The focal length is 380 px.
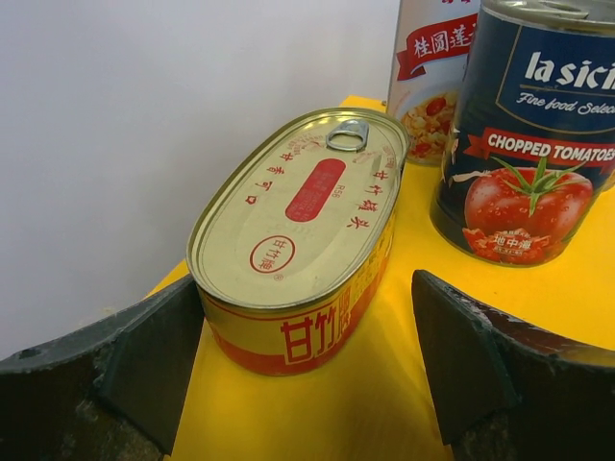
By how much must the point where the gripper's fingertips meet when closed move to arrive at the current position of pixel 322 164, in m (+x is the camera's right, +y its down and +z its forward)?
(0.007, -0.049, 0.025)

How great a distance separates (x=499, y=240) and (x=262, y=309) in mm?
121

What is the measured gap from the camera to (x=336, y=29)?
31.4 centimetres

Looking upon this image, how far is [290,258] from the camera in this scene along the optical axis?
130 mm

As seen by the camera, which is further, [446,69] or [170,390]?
[446,69]

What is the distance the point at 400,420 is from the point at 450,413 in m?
0.03

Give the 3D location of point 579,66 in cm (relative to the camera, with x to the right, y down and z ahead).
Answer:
(8.7, -5.4, 12.2)

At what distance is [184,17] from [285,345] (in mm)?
256

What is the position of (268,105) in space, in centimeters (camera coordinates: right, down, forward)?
(-4.0, -11.1, 33.3)

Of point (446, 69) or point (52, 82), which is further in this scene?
point (52, 82)

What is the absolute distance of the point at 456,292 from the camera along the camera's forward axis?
0.383 ft

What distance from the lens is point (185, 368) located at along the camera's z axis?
12.4cm

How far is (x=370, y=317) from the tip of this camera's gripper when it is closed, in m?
0.04

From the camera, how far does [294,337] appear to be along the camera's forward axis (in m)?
0.12

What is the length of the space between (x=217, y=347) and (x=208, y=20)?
0.24 m

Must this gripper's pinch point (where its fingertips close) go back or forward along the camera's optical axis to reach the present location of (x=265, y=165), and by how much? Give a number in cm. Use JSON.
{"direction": "forward", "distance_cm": 2.7}

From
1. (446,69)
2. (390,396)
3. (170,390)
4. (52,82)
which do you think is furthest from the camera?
(52,82)

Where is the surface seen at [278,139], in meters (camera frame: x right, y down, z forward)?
(-0.018, -0.047, 0.194)

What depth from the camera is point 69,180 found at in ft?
1.02

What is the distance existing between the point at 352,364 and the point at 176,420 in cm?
6.5

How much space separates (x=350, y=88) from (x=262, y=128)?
0.297ft

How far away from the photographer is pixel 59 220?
329 millimetres

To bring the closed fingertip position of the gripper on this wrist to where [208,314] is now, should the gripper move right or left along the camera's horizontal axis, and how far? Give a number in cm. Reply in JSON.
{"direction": "left", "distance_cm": 3.4}

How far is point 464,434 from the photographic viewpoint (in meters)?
0.10

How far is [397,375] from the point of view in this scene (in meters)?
0.14

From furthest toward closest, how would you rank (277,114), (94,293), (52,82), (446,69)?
(94,293)
(277,114)
(52,82)
(446,69)

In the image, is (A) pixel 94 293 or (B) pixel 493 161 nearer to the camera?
(B) pixel 493 161
